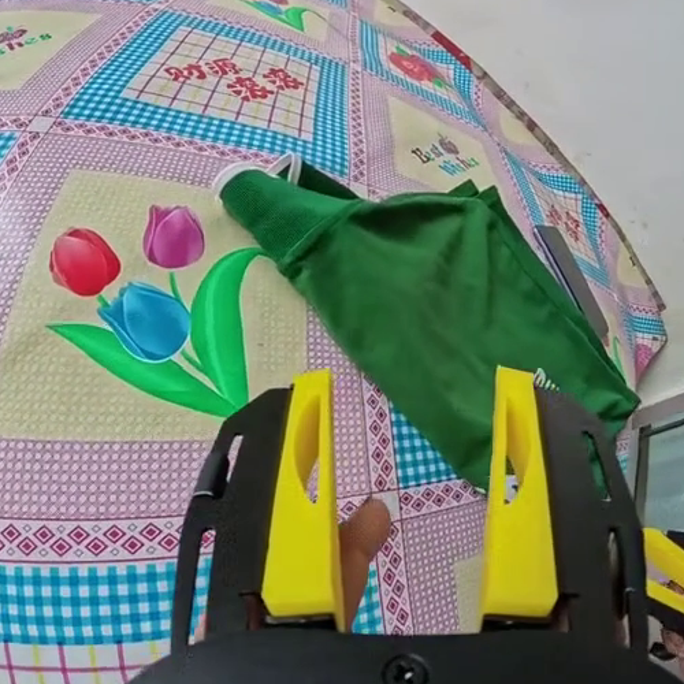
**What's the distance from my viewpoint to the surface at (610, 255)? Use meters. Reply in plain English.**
Around 0.545 m.

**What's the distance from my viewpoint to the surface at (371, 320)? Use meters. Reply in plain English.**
Around 0.223 m.

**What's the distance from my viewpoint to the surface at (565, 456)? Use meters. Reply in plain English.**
Around 0.078 m.

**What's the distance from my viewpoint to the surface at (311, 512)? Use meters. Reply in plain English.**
Around 0.077 m.

